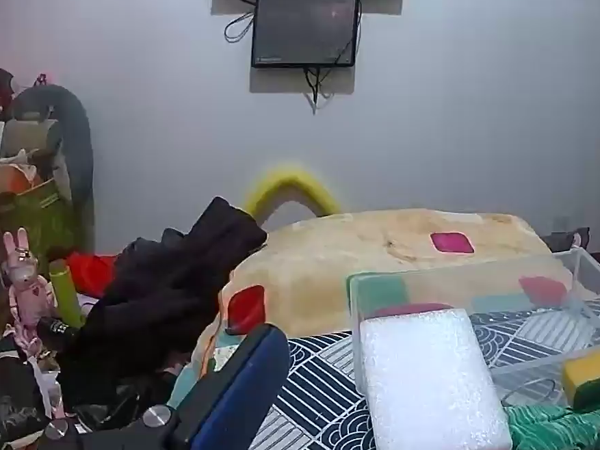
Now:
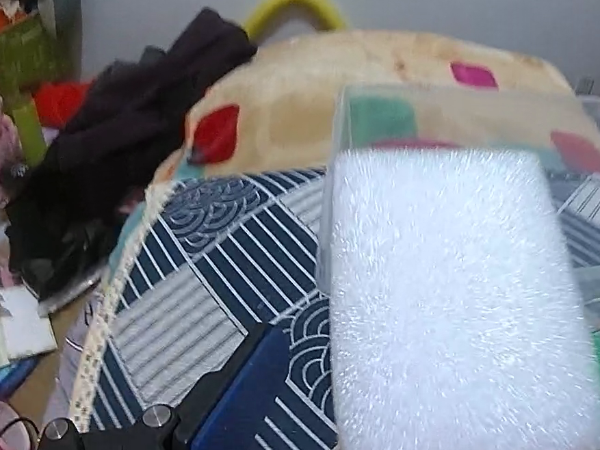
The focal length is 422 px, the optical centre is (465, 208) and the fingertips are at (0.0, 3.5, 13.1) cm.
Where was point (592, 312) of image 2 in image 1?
[523, 393]
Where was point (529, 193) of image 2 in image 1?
[462, 330]
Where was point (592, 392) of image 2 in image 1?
[499, 418]
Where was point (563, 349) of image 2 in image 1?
[482, 400]
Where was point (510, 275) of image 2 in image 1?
[453, 370]
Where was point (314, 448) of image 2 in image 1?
out of view
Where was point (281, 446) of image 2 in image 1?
out of view
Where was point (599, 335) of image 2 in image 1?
[527, 405]
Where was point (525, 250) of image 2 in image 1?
[460, 358]
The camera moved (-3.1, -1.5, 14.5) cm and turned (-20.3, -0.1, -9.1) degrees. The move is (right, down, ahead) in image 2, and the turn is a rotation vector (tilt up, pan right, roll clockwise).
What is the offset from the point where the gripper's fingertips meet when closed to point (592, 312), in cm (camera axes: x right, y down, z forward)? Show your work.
Match in image 1: (523, 393)
Lens distortion: large, but it mostly cancels out here
Without the rotation = (523, 393) rotated by (20.3, 0.1, 9.1) degrees = (503, 240)
Shift in x = 503 - 592 = -89 px
Pixels from centre = 503 - 465 = 38 px
Depth = (focal length * move right - pixels from centre * move ahead) / shift = (422 * (-3.1) - 38 * 14.5) / (-89) = (-1308.2 - 551) / (-89) = -1859.2 / (-89) = 20.9 cm
Right of the camera: about 6.7 cm
Down from the camera: about 5.5 cm
From the fingertips = (right, down, depth) - fingertips = (6.7, 5.5, 20.9) - (0.0, 3.5, 13.1) = (6.7, 2.0, 7.8) cm
Between the fingers? no
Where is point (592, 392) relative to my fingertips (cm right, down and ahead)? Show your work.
Match in image 1: (499, 418)
Lens distortion: too large to triangulate
Depth by eye: about 11.3 cm
Right of the camera: about 3.8 cm
Down from the camera: about 5.5 cm
From the fingertips = (right, down, depth) - fingertips = (3.8, 5.5, 11.3) - (0.0, 3.5, 13.1) = (3.8, 2.0, -1.8) cm
Between the fingers? maybe
